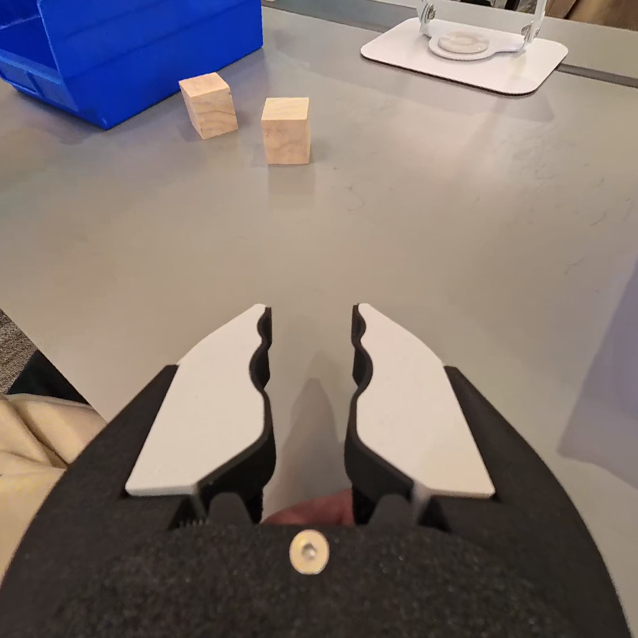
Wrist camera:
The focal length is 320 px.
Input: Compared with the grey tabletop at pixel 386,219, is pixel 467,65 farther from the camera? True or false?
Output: true
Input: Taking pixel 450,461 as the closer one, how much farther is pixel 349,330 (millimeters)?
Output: The front-to-back separation from pixel 450,461 back to pixel 349,330 is 135 mm.
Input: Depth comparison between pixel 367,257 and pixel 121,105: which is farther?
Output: When pixel 367,257 and pixel 121,105 are compared by camera distance, the farther is pixel 121,105.
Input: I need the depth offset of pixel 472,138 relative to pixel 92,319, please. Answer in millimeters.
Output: The depth gap between pixel 92,319 and the farther pixel 472,138 is 113 mm.
